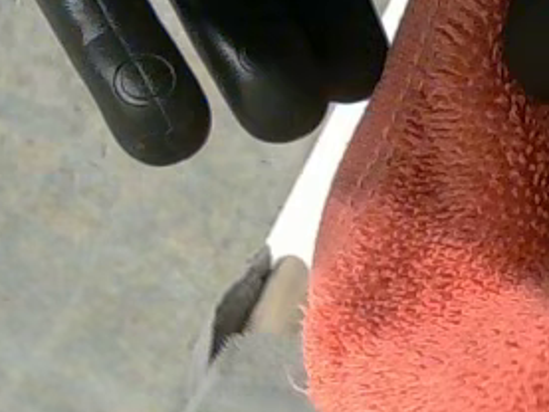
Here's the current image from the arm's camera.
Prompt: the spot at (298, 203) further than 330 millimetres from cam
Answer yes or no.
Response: yes

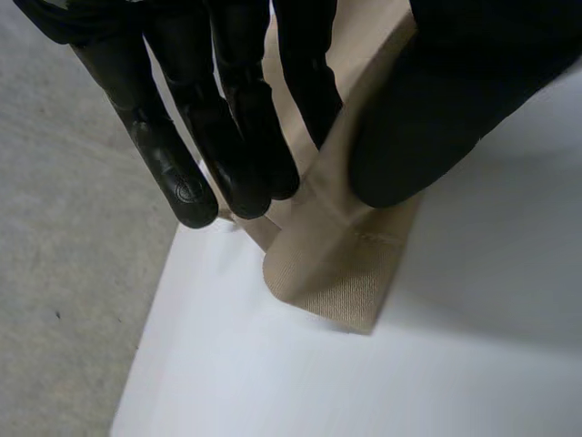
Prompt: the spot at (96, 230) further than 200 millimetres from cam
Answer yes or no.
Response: yes

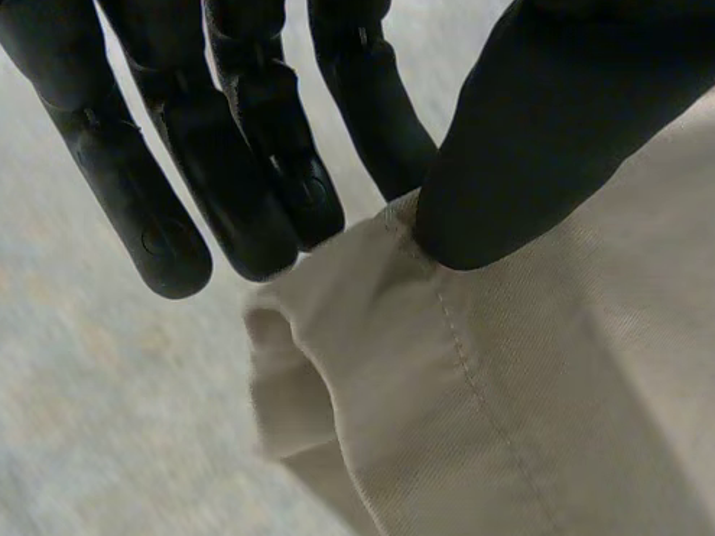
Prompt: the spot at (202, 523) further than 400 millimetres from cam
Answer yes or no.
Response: yes

